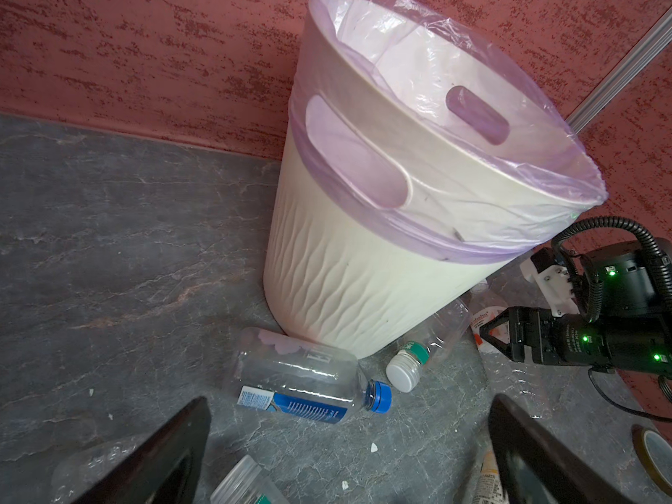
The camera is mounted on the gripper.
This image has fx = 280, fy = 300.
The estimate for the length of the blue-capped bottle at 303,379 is 7.0 in.
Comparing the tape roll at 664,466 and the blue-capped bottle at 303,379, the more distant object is the tape roll.
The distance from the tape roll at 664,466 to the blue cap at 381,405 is 21.7 in.
